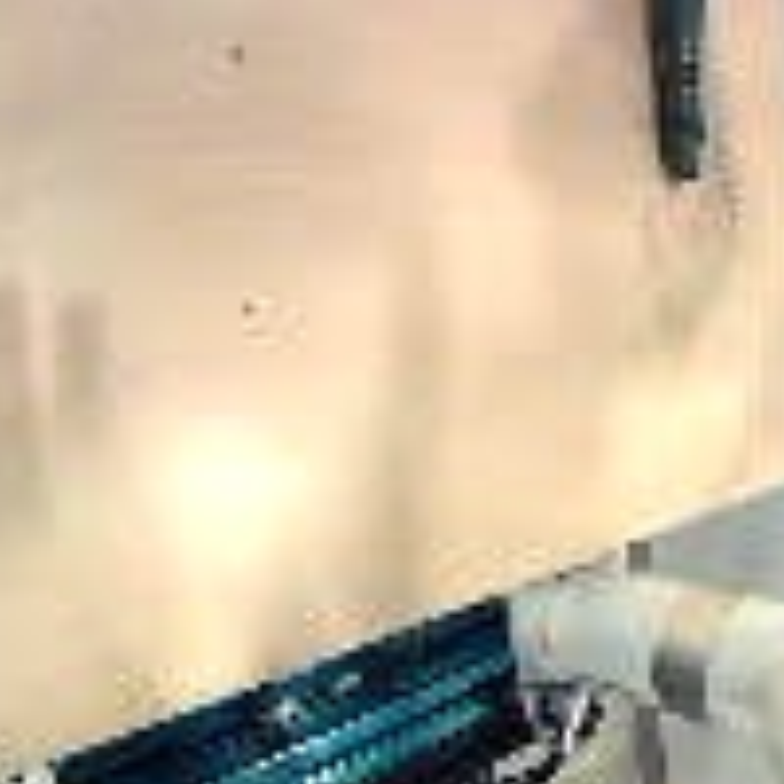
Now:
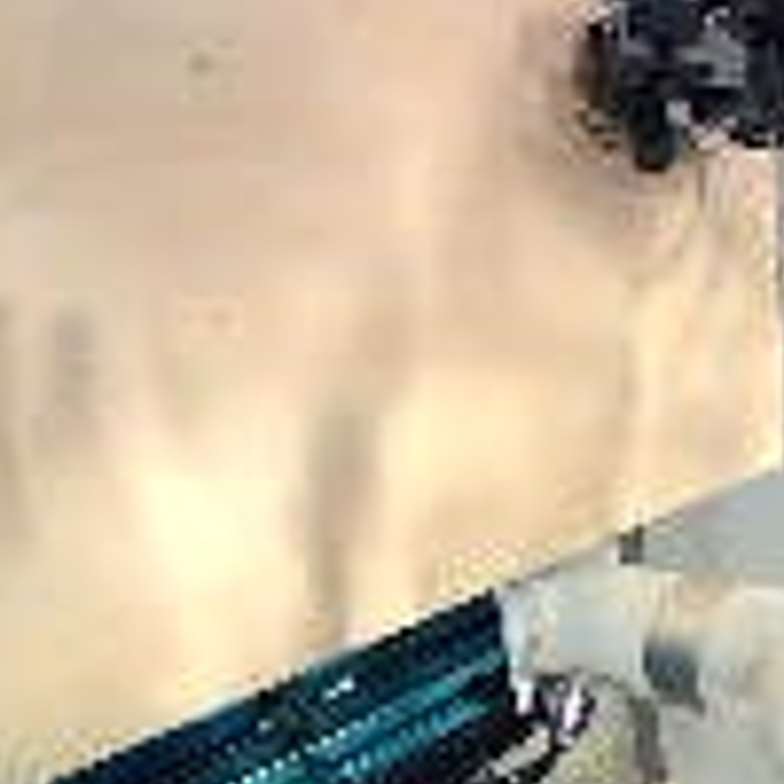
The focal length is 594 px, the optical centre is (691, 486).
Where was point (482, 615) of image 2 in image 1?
[489, 617]
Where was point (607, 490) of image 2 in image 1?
[620, 498]
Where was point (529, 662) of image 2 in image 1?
[536, 666]
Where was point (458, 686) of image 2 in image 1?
[464, 686]
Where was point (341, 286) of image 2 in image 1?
[362, 284]
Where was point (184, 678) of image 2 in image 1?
[191, 669]
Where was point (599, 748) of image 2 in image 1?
[603, 756]
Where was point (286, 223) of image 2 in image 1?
[309, 220]
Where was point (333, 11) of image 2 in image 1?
[363, 8]
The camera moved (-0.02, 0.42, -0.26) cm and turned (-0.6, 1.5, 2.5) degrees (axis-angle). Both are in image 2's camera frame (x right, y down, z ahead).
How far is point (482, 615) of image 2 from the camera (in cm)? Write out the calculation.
Match in image 1: (489, 617)
Lens distortion: too large to triangulate
Depth by eye ≈ 43.6 cm
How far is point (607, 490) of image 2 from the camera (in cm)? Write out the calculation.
Match in image 1: (620, 498)
Lens distortion: small
Corrected for the turn = (620, 498) rotated by (0.6, -1.5, -2.5) degrees = (605, 495)
Shift in y = 495 − 490 = 5 px, too small to triangulate
Depth by eye ≈ 47.4 cm
